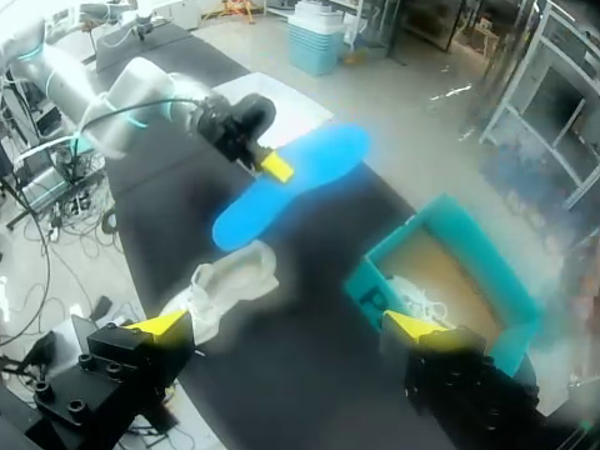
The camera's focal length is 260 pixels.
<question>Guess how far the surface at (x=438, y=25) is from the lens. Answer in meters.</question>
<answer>3.53 m</answer>
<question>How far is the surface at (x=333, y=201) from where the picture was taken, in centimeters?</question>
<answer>68 cm</answer>
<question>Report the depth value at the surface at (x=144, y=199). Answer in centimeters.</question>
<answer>63 cm</answer>
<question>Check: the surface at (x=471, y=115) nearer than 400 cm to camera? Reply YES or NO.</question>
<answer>YES</answer>
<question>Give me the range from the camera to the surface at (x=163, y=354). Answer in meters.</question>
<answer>0.08 m</answer>
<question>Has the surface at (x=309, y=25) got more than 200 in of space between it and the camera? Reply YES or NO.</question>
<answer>NO</answer>
